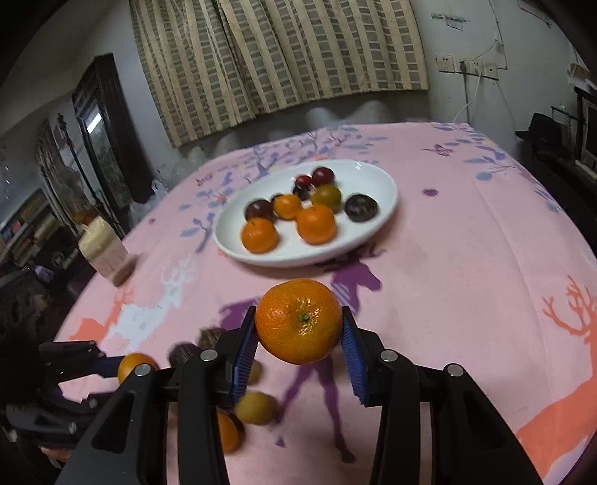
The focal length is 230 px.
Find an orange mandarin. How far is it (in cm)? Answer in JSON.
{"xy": [298, 320], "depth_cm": 9.8}
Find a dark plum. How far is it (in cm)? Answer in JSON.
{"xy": [183, 353], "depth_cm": 16.1}
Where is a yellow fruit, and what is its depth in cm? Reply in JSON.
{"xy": [256, 407], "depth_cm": 13.1}
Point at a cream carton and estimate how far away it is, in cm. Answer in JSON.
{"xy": [102, 246], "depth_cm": 29.3}
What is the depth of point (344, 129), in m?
0.576
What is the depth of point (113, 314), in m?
0.277
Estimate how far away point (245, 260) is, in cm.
23.2
